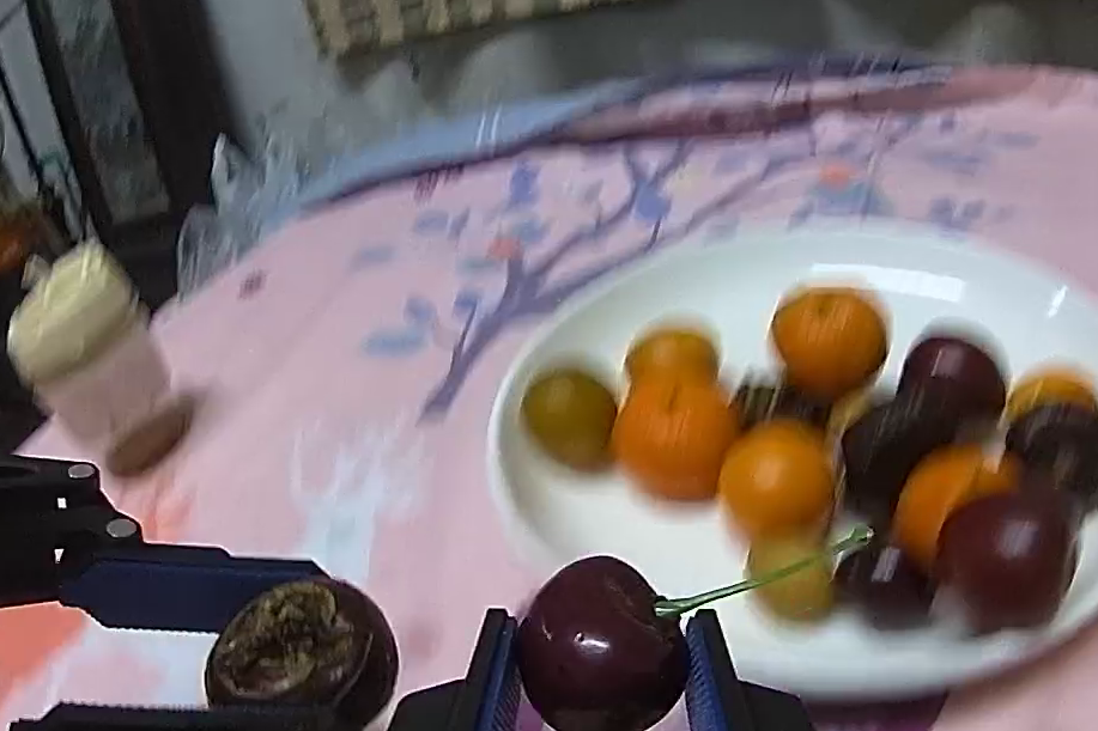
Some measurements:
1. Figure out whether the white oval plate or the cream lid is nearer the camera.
The white oval plate.
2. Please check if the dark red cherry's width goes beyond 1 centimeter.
Yes.
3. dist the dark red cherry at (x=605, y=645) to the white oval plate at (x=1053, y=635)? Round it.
13 centimeters.
